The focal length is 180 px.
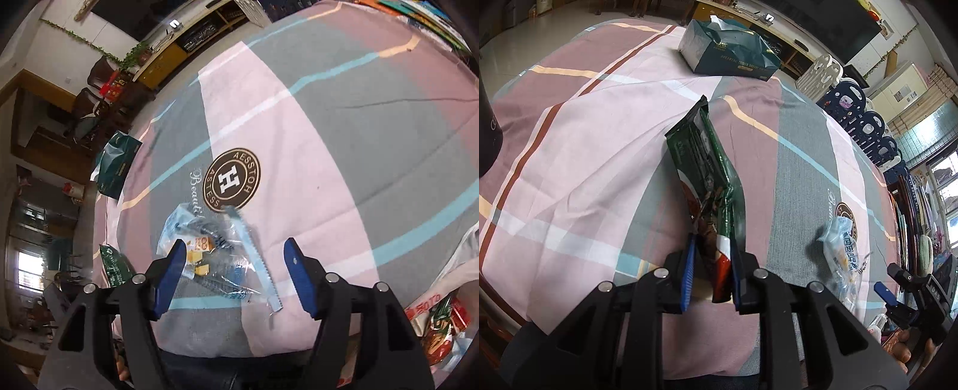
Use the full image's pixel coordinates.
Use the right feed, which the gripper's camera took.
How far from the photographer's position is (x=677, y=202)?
0.484 ft

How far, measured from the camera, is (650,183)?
0.144m

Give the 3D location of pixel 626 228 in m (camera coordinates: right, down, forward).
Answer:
(-0.062, 0.026, 0.123)

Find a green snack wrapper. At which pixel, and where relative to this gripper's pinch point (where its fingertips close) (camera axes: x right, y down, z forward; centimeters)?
[706, 168], offset (-0.2, -5.1, -1.0)

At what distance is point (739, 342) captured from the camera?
11.5 cm

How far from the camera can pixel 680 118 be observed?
0.165 metres

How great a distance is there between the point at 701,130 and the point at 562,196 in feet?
0.392

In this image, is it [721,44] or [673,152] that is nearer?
[673,152]

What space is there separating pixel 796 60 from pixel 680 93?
2248 millimetres

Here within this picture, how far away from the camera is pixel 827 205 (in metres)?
0.234

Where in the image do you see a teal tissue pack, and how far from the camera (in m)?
(730, 54), 0.209 m

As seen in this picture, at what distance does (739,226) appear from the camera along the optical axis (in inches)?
4.19

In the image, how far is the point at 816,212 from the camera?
21.5 centimetres

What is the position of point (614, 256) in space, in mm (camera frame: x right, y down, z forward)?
(-68, 44, 111)

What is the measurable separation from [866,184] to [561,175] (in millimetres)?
583

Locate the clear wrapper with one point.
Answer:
(843,252)

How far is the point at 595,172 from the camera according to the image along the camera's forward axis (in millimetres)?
110

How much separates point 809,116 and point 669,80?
29.1cm

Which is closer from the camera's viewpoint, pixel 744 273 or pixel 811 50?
pixel 744 273

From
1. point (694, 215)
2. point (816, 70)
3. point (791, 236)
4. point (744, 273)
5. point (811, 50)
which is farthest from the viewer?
point (811, 50)
